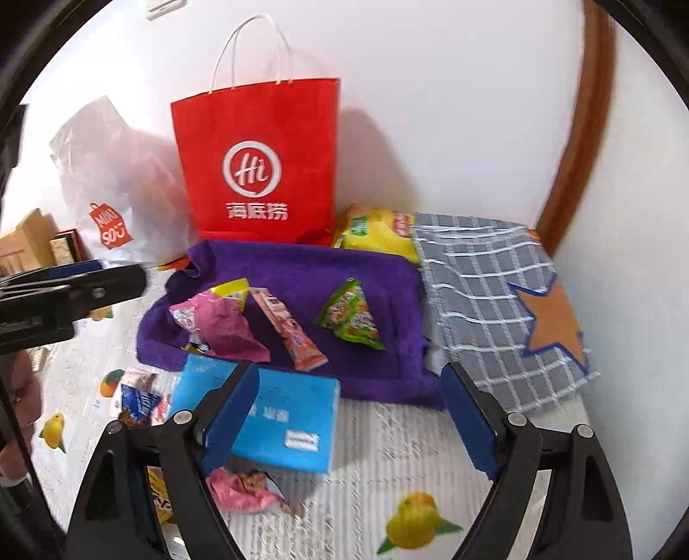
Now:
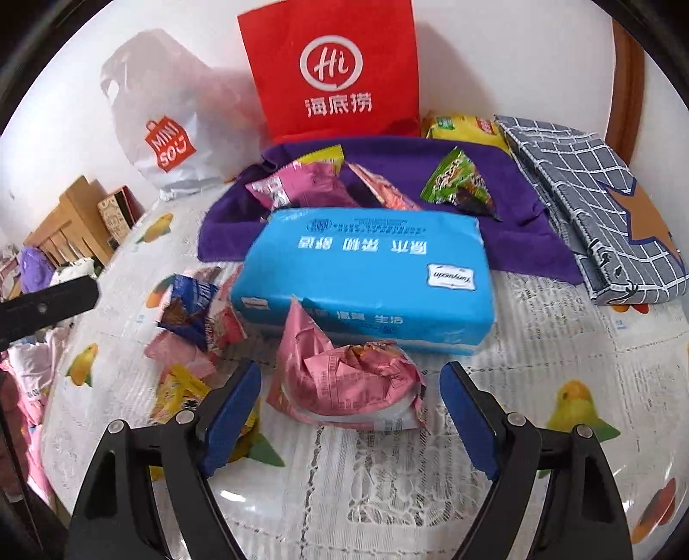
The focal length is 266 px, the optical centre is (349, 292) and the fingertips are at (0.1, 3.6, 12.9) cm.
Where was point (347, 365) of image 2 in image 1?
[235, 490]
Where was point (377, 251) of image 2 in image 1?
[254, 416]
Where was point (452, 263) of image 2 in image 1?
[304, 429]
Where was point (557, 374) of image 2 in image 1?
[403, 488]
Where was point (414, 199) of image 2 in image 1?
[307, 330]
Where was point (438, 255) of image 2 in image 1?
[295, 422]
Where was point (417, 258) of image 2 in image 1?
[280, 424]
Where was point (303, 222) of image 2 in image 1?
[208, 376]
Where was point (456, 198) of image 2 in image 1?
[342, 334]
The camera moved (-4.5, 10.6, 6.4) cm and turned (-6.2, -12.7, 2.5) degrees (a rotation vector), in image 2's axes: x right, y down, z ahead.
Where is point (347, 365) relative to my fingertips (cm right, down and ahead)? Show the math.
In image 1: (235, 490)
Lens distortion: too large to triangulate
Estimated depth ≈ 11.5 cm
Right of the camera = (x - centre x) × depth / focal length = (347 - 349) × 11.5 / 266 = -0.1 cm
Down from the camera = (y - centre y) × depth / focal length = (365 - 292) × 11.5 / 266 = 3.2 cm
From the fingertips = (right, down, depth) - fingertips = (-0.1, 3.2, 11.5) - (0.1, 3.6, 12.9) = (-0.2, -0.4, -1.4) cm
Would the fingertips close on that exact spot? yes
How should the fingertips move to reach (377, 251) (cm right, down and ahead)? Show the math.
In image 1: (254, 416)
Lens distortion: too large to triangulate
Estimated depth ≈ 15.0 cm
Right of the camera = (x - centre x) × depth / focal length = (377 - 349) × 15.0 / 266 = 1.6 cm
Down from the camera = (y - centre y) × depth / focal length = (251 - 292) × 15.0 / 266 = -2.3 cm
From the fingertips = (right, down, depth) - fingertips = (1.6, -2.3, 15.0) - (0.1, 3.6, 12.9) = (1.5, -5.9, 2.1) cm
Would the fingertips close on that exact spot? no
